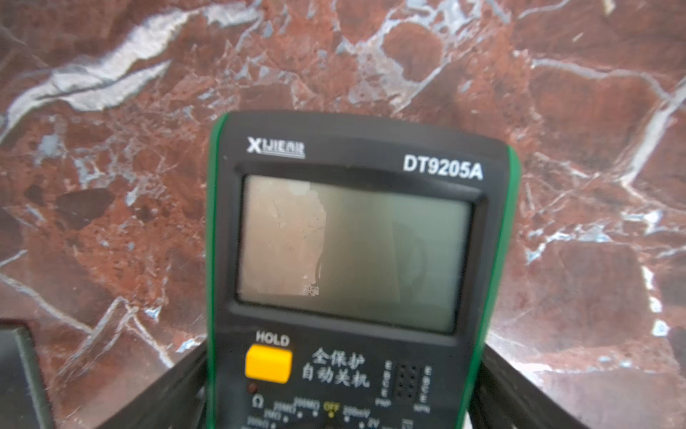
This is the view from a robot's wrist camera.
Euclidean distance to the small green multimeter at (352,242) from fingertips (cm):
5.2
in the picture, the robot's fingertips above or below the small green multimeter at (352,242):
below
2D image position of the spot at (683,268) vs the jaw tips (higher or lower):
higher
